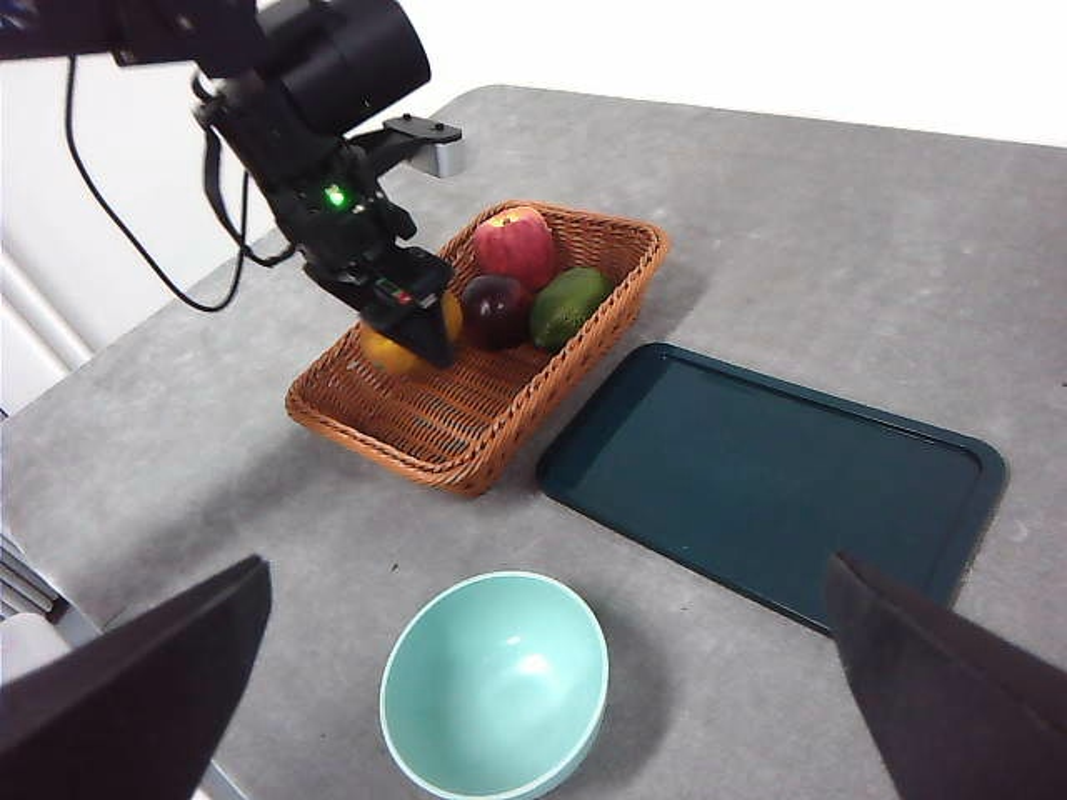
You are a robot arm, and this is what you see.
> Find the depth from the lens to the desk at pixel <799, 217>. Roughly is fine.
about 68 cm
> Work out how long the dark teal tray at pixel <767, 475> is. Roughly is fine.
about 27 cm
